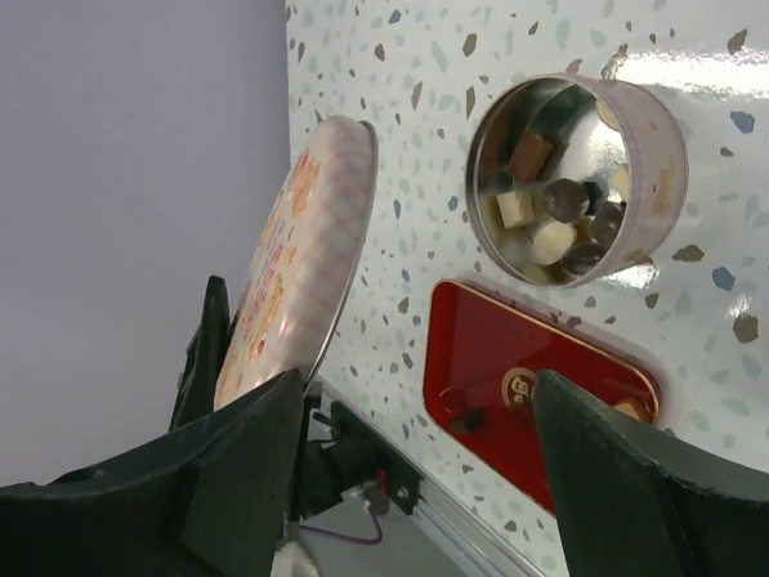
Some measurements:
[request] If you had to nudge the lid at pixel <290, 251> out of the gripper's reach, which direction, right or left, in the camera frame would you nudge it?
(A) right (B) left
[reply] B
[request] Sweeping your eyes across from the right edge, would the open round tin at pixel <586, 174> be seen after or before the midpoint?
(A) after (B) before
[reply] B
